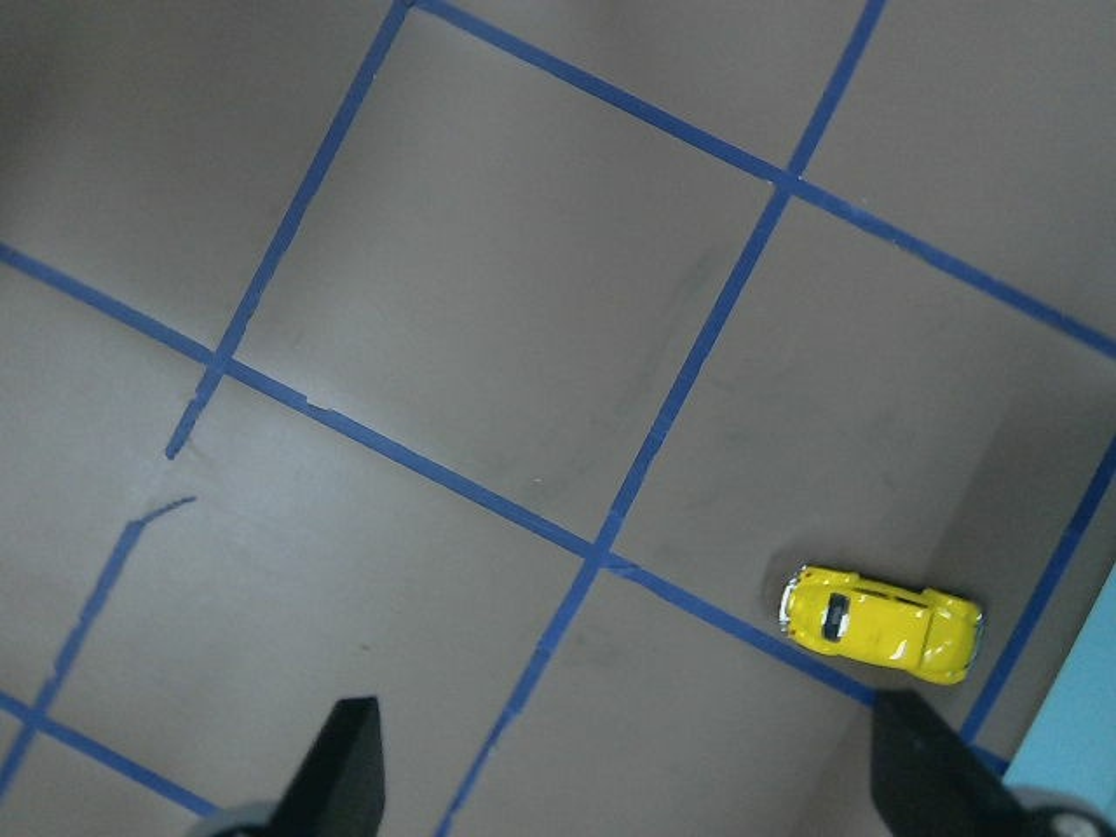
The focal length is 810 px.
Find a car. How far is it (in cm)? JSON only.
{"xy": [839, 614], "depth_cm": 43.9}
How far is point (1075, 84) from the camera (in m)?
0.458
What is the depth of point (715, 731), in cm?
47.2
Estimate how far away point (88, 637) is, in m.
0.477
